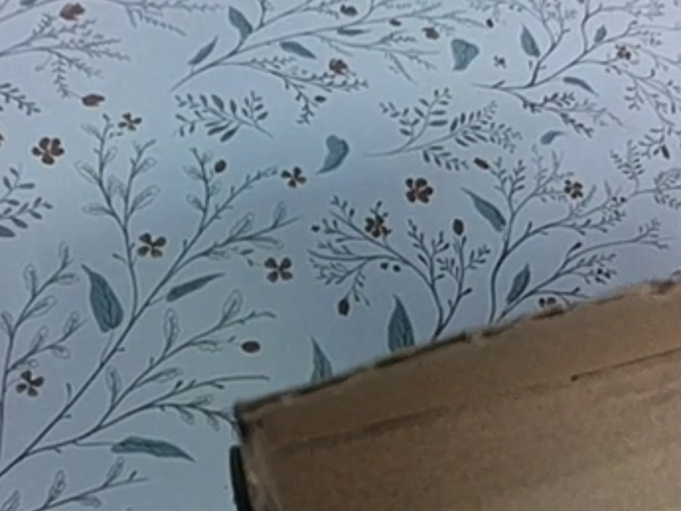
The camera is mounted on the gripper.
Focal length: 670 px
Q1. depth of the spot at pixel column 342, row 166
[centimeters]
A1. 36.0 centimeters

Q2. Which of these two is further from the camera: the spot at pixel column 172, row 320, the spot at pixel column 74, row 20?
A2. the spot at pixel column 74, row 20

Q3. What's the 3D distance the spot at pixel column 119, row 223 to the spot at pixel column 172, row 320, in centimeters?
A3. 5.7 centimeters

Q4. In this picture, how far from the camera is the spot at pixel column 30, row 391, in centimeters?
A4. 26.8 centimeters

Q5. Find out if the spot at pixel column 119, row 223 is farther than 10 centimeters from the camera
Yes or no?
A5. yes

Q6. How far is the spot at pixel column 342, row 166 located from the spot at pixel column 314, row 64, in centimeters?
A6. 7.5 centimeters

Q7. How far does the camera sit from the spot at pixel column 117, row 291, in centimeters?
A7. 29.9 centimeters

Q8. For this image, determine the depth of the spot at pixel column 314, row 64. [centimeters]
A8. 39.0 centimeters

